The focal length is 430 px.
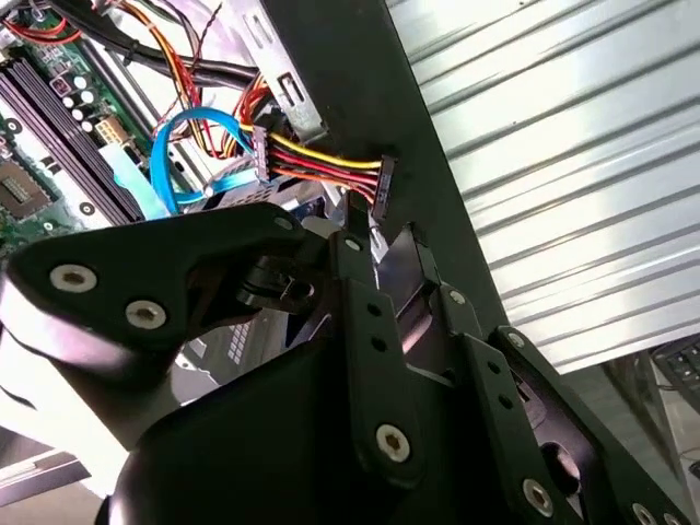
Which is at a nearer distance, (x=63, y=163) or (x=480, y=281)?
(x=480, y=281)

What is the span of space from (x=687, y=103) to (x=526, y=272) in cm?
18.0

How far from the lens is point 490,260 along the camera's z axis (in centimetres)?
40.4

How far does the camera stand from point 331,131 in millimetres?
161

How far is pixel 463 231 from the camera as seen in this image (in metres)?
0.185

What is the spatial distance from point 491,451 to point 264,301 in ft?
0.204

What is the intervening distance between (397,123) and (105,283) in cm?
12.0

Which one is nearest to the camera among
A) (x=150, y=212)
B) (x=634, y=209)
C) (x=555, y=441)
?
(x=555, y=441)

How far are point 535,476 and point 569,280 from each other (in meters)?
0.390

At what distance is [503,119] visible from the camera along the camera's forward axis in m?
0.333

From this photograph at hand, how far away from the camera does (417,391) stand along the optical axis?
0.087m

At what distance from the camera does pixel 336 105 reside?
156 mm

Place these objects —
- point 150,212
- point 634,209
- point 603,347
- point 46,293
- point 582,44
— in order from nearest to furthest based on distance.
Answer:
1. point 46,293
2. point 150,212
3. point 582,44
4. point 634,209
5. point 603,347

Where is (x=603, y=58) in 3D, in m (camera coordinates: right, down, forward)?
(0.183, -0.145, 0.308)

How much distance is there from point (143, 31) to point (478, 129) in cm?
24.8

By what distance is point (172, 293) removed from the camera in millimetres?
75

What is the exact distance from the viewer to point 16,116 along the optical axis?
0.305 meters

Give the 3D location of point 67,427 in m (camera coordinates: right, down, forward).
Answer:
(-0.045, 0.027, 0.068)

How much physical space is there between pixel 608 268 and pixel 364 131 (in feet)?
1.143

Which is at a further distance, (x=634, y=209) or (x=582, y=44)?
(x=634, y=209)

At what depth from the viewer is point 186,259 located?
84 millimetres

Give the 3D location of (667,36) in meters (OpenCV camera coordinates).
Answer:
(0.224, -0.157, 0.300)

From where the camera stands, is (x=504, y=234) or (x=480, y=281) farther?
(x=504, y=234)
